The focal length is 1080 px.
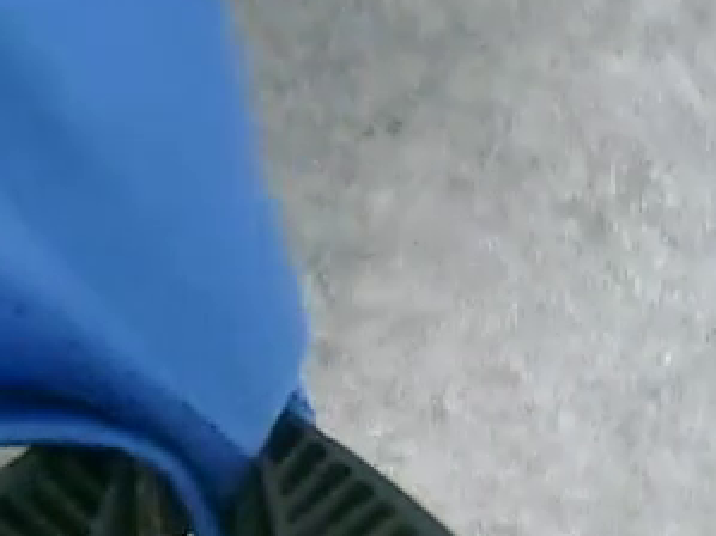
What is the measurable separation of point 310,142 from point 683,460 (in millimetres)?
167

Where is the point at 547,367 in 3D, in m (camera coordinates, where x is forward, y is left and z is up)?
(0.326, -0.056, -0.029)

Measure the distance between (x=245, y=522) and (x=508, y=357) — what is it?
20.6cm

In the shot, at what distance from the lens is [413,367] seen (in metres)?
0.306

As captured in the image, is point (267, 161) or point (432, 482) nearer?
point (267, 161)

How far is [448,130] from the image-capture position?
0.298 meters

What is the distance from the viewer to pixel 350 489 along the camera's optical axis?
11.2cm

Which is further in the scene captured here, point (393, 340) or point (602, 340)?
point (602, 340)

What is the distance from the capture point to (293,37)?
10.76 inches

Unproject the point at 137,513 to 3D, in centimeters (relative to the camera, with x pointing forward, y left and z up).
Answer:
(11.9, 2.4, -2.7)

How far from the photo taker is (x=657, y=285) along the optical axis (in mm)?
339

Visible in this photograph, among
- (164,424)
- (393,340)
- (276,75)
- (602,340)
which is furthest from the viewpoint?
(602,340)

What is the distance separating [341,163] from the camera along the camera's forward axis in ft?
0.935

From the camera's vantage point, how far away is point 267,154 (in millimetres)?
275

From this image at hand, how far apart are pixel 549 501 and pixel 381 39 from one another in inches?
5.89

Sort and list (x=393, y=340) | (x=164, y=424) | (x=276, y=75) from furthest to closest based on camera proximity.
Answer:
(x=393, y=340) > (x=276, y=75) > (x=164, y=424)

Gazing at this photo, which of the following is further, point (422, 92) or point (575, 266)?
point (575, 266)

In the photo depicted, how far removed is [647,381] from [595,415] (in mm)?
21

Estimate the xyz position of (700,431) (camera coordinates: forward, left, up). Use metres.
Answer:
(0.357, -0.109, -0.052)

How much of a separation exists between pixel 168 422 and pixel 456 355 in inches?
7.67

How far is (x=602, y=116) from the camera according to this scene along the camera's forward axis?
319mm

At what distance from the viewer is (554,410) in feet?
1.083

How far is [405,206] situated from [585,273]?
65 millimetres
